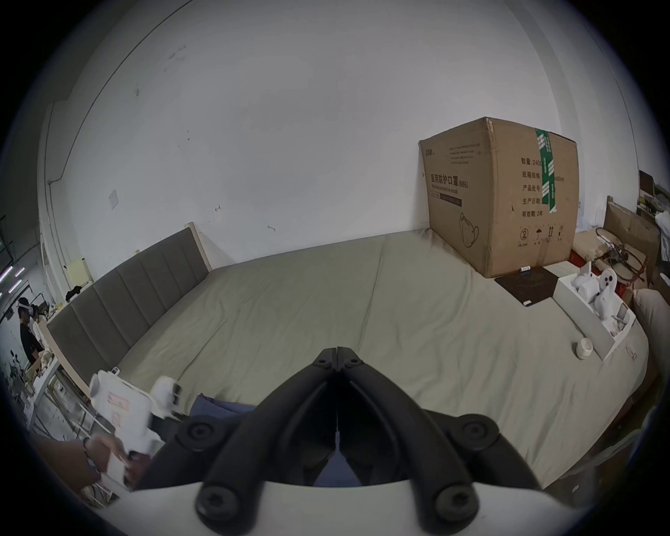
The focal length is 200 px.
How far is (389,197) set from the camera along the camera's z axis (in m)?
1.021

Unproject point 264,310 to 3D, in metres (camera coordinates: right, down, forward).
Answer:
(-0.244, 0.144, 0.649)

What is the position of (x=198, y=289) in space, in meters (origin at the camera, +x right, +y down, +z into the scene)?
(-0.802, 0.124, 0.987)

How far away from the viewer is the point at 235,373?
0.408m

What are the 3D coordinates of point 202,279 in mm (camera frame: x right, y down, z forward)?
(-910, 75, 1164)

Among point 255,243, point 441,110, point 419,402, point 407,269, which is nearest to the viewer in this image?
point 419,402

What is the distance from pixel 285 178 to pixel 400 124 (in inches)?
27.53

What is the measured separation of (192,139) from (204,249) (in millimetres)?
785

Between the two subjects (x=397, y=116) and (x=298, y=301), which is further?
(x=397, y=116)

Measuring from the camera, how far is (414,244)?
2.872ft

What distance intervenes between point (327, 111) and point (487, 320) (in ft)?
3.716

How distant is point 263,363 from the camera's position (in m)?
0.430

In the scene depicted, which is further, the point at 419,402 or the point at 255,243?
the point at 255,243

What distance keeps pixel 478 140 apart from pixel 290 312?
78.9 cm

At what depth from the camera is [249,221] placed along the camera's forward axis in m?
1.130

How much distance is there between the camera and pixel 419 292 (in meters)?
0.552

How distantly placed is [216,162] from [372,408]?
1.366 metres

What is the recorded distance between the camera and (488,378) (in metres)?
0.264

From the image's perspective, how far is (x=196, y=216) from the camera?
3.706ft

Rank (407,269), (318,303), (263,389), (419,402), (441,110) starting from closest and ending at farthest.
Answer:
(419,402)
(263,389)
(318,303)
(407,269)
(441,110)

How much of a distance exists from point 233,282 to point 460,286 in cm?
100.6

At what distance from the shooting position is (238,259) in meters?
1.256
